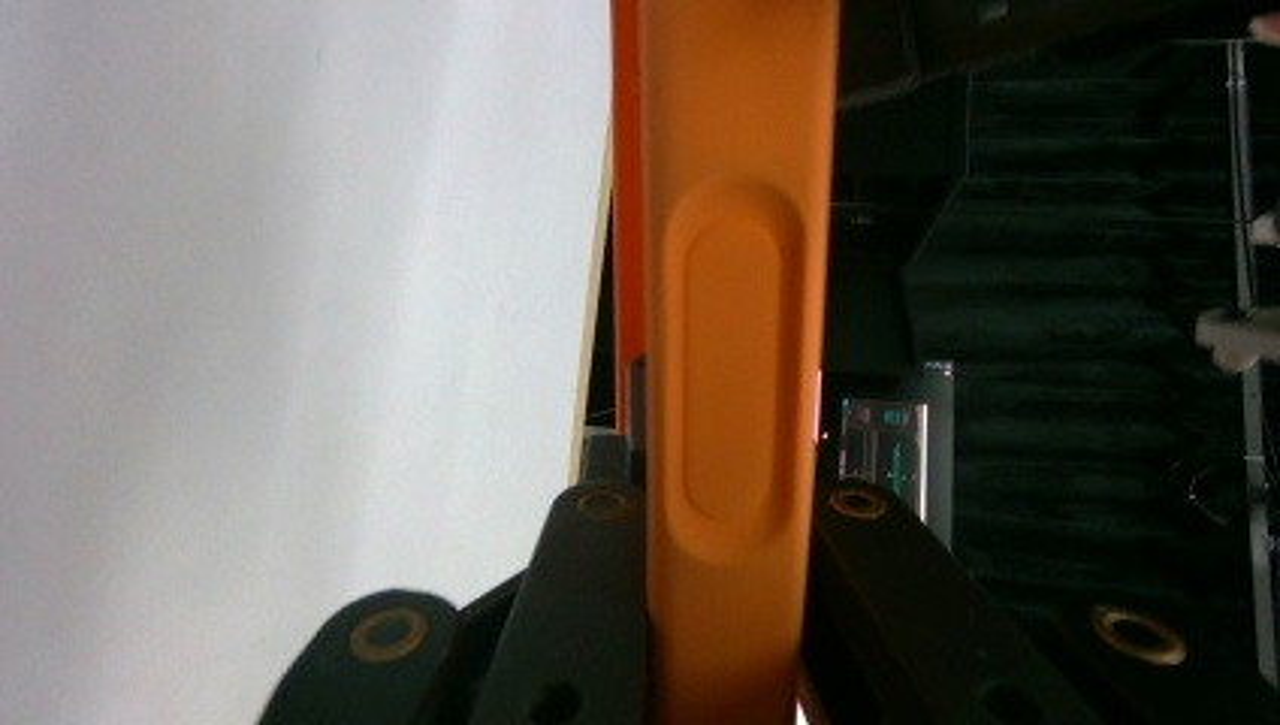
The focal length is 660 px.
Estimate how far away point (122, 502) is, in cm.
15.1
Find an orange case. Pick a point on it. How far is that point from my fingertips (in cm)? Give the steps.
Where the fingertips would meet: pixel (690, 399), depth ≈ 11.2 cm
Orange case: pixel (735, 52), depth ≈ 4.3 cm
Forward = object depth - fingertip depth = 4.3 - 11.2 = -6.9 cm
Right of the fingertips ≈ -0.3 cm
Down from the fingertips ≈ -2.7 cm
Distance = sqrt(forward^2 + right^2 + down^2) = sqrt((-6.9)^2 + (-0.3)^2 + (-2.7)^2) = 7.4 cm
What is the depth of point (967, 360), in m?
2.003
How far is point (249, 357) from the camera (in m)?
0.185
